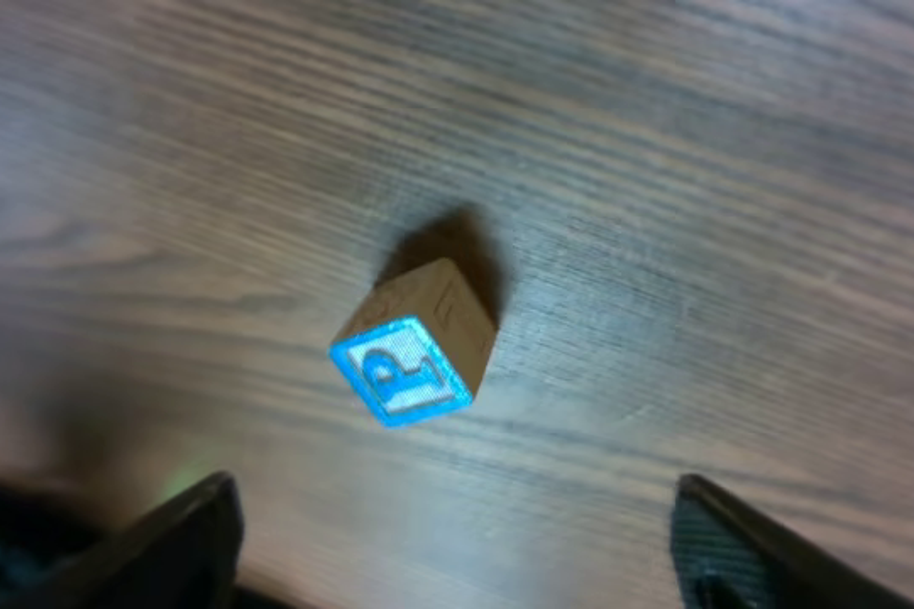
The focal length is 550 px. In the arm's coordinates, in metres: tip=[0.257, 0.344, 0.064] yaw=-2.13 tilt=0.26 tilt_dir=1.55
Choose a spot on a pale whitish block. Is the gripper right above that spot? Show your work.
Pale whitish block: pixel (412, 347)
Where the gripper would land: (512, 296)
Gap right in the picture ≈ -0.019 m
Gap up in the picture ≈ 0.001 m
Picture right, in the arm's axes = (cos(yaw), sin(yaw)) = (cos(-2.13), sin(-2.13)) = (-0.531, -0.848)
Picture up, in the arm's axes = (-sin(yaw), cos(yaw)) = (0.848, -0.531)
Move = gap right * picture right + gap up * picture up = -0.019 * (-0.531, -0.848) + 0.001 * (0.848, -0.531) = (0.011, 0.016) m
New position = tip + move = (0.257, 0.344) + (0.011, 0.016) = (0.268, 0.360) m
Distance to move = sqrt(0.011^2 + 0.016^2) = 0.019 m
Lined up (within 0.02 m)? 0.019 < 0.02, so yes
